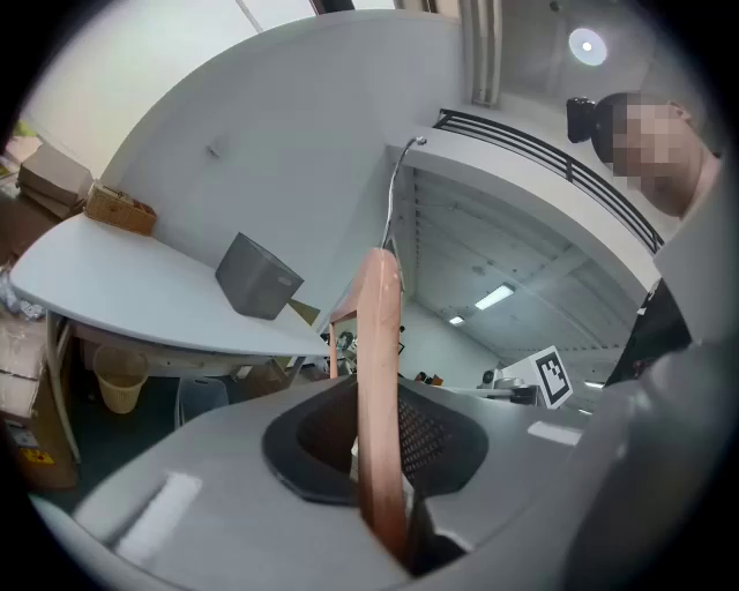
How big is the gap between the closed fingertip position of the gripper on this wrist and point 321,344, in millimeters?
860

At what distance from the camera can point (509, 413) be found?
0.049m

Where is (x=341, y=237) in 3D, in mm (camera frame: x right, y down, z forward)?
(-257, -545, 1614)

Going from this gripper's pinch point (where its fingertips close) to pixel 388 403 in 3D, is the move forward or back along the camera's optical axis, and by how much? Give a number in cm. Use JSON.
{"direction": "back", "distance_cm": 2.5}

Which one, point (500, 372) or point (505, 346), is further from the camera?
point (505, 346)

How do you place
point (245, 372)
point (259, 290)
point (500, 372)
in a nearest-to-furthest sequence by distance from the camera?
point (500, 372) < point (259, 290) < point (245, 372)

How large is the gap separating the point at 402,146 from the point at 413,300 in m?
4.867

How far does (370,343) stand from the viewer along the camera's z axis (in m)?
0.091

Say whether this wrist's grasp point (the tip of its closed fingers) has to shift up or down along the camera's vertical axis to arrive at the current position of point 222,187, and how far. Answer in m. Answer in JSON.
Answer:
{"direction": "up", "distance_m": 0.584}

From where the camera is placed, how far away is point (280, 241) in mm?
1112

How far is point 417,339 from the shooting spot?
5337 millimetres

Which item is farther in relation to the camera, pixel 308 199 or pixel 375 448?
pixel 308 199

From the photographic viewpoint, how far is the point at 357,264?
2.139 meters

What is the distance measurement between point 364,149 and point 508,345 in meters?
5.596

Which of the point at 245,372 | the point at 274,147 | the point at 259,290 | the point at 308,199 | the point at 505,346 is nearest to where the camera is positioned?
the point at 259,290

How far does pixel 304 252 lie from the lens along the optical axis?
1.346 metres

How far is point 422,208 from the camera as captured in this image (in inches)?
88.77

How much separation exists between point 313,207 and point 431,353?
5297 mm

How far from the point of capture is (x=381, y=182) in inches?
63.71

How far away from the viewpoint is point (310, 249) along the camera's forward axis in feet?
4.550

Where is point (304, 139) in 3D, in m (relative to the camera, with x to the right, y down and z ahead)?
(-0.380, -0.927, 0.804)

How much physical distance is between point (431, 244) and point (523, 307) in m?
1.976

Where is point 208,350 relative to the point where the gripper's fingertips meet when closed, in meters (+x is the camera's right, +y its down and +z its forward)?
(-0.412, 0.090, 0.229)

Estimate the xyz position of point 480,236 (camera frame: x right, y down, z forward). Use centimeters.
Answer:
(143.5, -73.9, 193.7)

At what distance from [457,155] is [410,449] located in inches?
68.38

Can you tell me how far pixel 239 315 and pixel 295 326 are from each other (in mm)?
340

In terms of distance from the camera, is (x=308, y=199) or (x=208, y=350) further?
(x=308, y=199)
